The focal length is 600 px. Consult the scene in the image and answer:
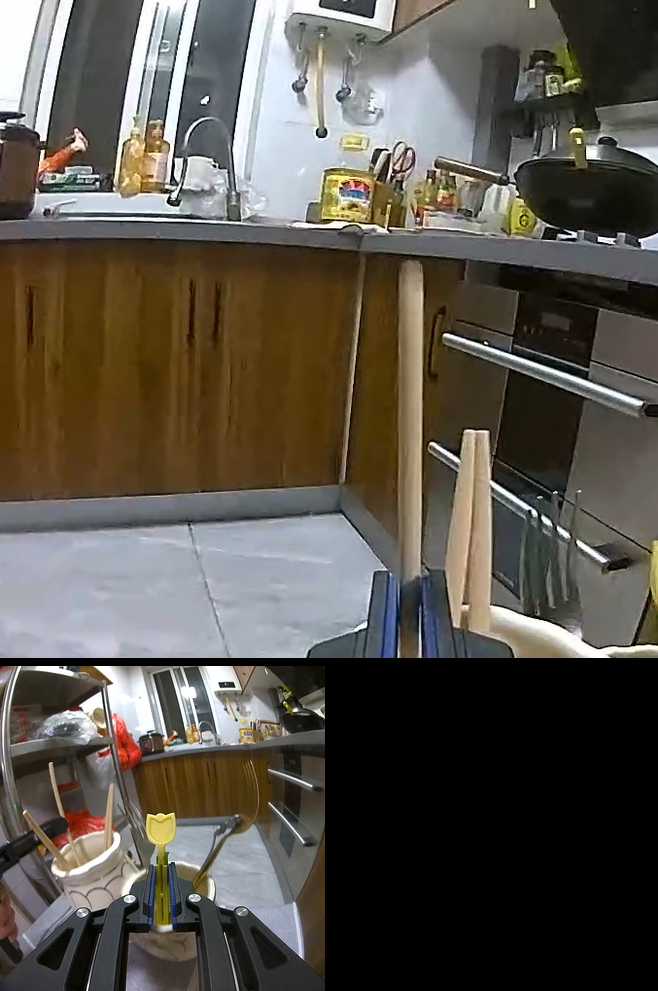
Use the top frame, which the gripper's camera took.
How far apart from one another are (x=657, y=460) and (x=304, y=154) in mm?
1652

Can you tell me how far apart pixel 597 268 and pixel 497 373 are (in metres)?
0.306

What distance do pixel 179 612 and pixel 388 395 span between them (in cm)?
68.4

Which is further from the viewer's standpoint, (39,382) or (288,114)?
(288,114)

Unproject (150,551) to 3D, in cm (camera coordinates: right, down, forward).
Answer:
(-45.6, 52.9, 136.5)

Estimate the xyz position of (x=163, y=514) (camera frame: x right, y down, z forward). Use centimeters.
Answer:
(-45.0, 47.3, 149.2)

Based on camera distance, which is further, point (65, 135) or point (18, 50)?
point (65, 135)

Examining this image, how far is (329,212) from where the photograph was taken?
184.5 centimetres

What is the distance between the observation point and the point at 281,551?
4.666 ft

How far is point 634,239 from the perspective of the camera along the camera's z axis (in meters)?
1.089

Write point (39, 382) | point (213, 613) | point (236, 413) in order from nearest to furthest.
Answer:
1. point (213, 613)
2. point (39, 382)
3. point (236, 413)

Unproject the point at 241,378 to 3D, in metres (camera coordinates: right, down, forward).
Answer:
(-0.222, 0.121, 1.510)

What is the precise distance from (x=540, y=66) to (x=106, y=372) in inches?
57.27

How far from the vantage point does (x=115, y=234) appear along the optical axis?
53.12 inches

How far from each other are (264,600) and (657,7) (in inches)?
62.47

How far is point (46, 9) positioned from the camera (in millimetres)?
1688

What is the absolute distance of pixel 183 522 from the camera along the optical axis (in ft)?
4.976

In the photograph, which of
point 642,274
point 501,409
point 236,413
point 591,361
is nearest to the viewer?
point 642,274

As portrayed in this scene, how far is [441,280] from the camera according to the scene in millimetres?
1190

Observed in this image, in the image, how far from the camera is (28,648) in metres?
0.934

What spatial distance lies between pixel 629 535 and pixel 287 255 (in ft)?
3.498

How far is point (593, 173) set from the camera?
3.325ft

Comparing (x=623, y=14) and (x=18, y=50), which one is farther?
(x=18, y=50)
